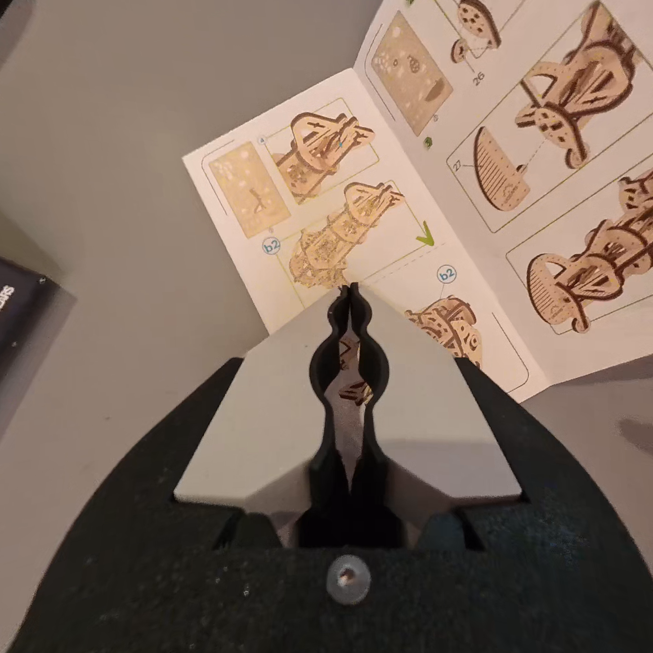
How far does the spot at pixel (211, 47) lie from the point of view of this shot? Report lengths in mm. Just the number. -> 180
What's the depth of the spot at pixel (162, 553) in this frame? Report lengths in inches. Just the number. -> 2.3
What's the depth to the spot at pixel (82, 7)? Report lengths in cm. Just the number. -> 19.3
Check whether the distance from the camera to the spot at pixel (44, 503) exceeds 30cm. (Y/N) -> N
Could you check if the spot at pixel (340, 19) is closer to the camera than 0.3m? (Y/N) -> Y
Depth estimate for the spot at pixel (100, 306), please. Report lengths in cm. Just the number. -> 16.9
